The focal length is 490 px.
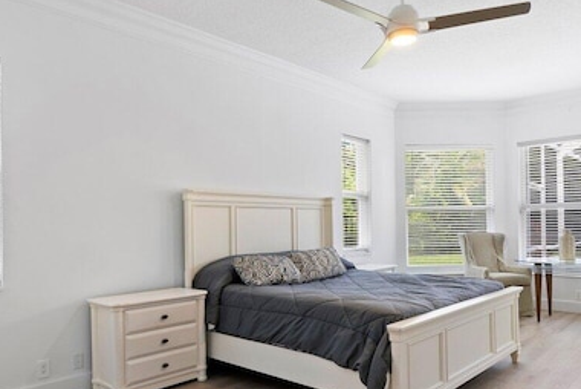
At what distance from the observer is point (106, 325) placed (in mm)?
3132

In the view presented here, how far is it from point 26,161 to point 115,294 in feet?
3.51

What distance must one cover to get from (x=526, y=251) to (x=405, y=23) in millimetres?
4575

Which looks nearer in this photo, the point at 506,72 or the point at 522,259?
the point at 506,72

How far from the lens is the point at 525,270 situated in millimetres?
5558

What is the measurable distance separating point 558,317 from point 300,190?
10.9 feet

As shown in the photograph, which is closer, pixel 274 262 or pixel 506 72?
pixel 274 262

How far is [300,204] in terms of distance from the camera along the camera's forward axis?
4.98m

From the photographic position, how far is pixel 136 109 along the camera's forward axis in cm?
374

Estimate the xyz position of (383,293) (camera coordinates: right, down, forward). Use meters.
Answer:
(0.63, 0.68, 3.33)

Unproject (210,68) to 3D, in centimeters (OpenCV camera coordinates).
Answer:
(-69, -107, 430)

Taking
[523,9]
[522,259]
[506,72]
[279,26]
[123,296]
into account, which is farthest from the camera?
[522,259]

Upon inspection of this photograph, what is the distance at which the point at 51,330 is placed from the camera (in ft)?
10.3

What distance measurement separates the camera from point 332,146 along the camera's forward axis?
5591 mm

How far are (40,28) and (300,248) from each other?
9.48ft

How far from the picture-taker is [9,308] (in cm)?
296

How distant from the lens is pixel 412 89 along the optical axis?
19.5ft

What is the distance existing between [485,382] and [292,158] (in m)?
2.75

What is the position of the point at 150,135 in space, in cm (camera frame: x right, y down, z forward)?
(-108, -44, 382)

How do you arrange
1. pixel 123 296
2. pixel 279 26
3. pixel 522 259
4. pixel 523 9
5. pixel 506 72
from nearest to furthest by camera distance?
pixel 523 9 → pixel 123 296 → pixel 279 26 → pixel 506 72 → pixel 522 259

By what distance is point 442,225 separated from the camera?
6611 millimetres

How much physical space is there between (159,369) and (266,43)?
2828 mm

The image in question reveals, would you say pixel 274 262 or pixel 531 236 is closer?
pixel 274 262
